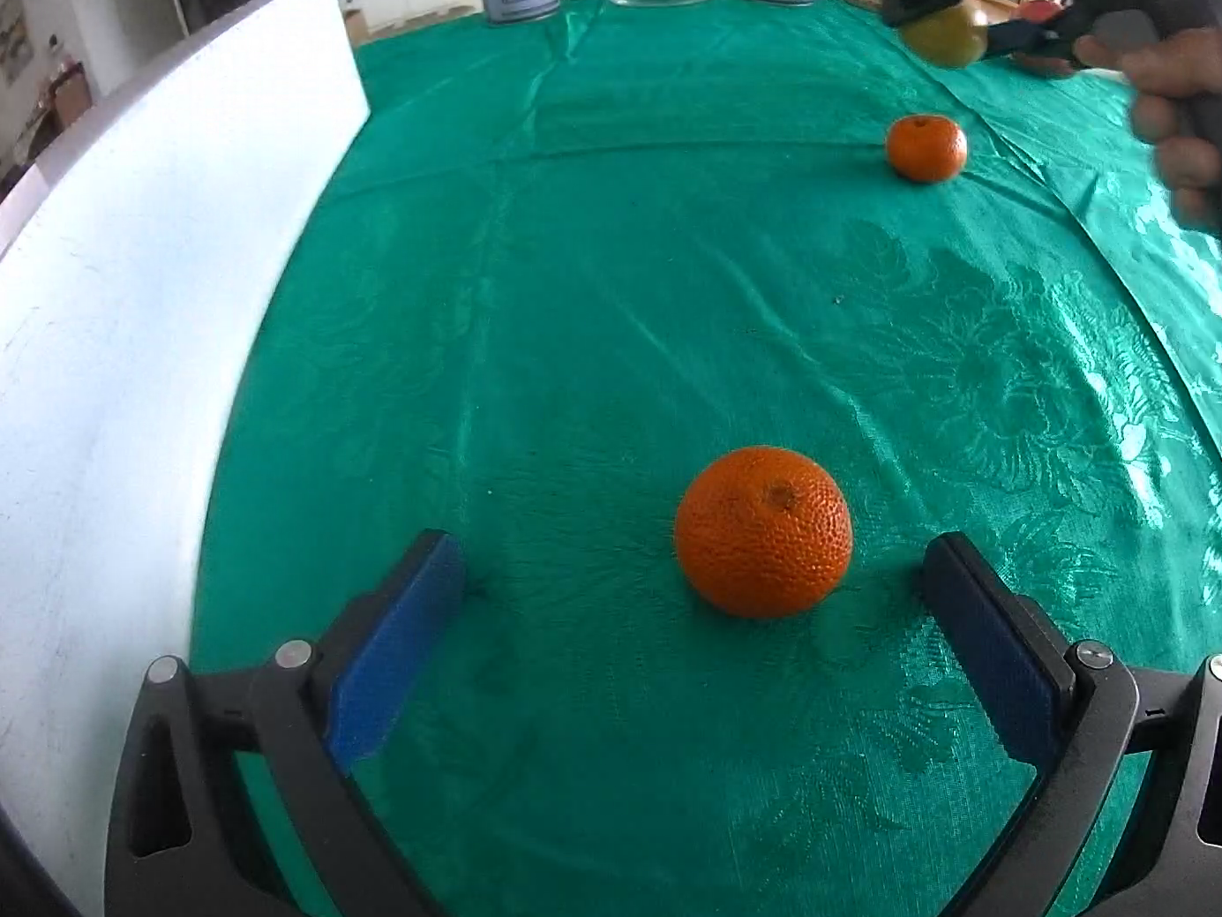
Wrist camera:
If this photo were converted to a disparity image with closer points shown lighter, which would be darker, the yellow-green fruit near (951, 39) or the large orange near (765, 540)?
the yellow-green fruit
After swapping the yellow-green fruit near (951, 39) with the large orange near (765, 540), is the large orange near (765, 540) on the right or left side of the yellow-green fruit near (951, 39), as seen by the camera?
right
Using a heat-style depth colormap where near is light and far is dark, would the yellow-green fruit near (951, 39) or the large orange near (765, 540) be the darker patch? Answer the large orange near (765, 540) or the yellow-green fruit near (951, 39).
the yellow-green fruit
